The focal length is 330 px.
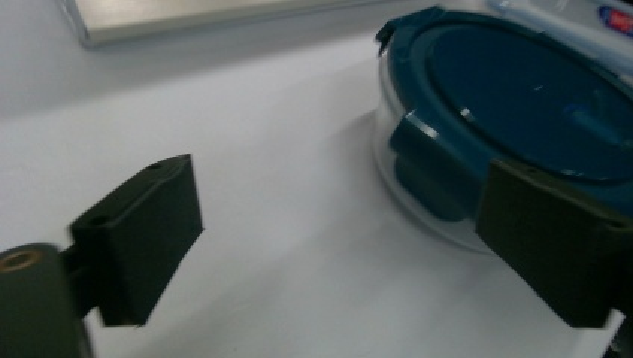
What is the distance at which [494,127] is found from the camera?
0.139m

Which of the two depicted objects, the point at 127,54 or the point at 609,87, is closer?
the point at 609,87

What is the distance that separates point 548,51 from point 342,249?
0.534ft

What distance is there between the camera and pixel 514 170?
0.084 meters

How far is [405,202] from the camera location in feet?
0.600

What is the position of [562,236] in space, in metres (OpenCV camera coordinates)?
(0.054, 0.013, 0.070)

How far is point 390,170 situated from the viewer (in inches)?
7.32

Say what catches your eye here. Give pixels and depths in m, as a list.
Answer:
- round container [515,96]: 0.156 m

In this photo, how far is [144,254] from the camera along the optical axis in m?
0.072

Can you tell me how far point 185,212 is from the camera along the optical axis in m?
0.089

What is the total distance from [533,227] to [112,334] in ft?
0.468

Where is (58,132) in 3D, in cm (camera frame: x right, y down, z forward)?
(-13.5, -2.5, 16.8)

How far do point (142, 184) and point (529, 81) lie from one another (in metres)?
0.182

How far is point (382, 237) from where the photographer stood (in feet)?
0.550

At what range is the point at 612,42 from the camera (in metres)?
0.205

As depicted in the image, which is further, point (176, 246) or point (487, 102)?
point (487, 102)

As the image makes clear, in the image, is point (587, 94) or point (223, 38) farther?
point (223, 38)

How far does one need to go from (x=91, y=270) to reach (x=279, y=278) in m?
0.088
